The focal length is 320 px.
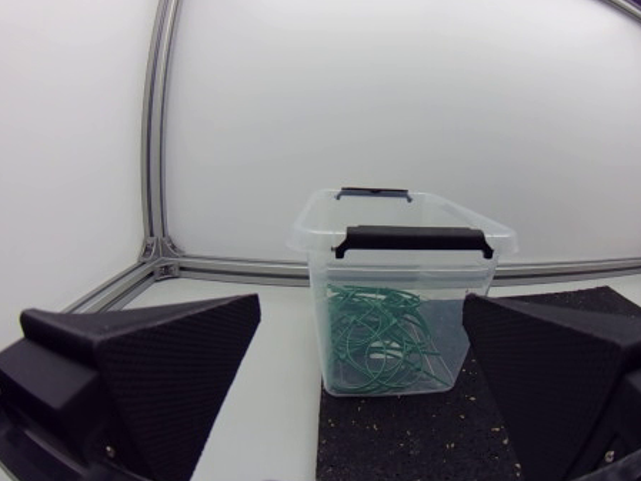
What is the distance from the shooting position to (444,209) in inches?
15.64

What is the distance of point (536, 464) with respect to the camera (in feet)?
0.165

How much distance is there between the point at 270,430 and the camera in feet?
0.870

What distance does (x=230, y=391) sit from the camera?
31.7 centimetres

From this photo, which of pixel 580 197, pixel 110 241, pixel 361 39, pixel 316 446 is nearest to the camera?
pixel 316 446

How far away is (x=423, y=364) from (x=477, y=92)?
0.536 metres

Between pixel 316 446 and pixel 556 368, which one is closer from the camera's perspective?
pixel 556 368

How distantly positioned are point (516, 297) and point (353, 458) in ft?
1.455

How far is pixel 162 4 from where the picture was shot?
19.36 inches

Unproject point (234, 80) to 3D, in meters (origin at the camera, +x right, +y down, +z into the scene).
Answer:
(-0.179, -0.312, 0.574)

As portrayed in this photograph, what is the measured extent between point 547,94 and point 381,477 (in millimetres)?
747

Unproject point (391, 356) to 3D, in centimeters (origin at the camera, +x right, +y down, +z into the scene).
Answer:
(6.2, 10.6, 27.6)

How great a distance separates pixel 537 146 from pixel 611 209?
0.998 ft

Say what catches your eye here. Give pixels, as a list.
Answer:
- clear bin (403, 269)

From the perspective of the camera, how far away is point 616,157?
0.538 m

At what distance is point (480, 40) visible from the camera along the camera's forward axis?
0.511 meters

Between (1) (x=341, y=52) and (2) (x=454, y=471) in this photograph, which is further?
(1) (x=341, y=52)

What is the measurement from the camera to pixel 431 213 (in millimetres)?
446
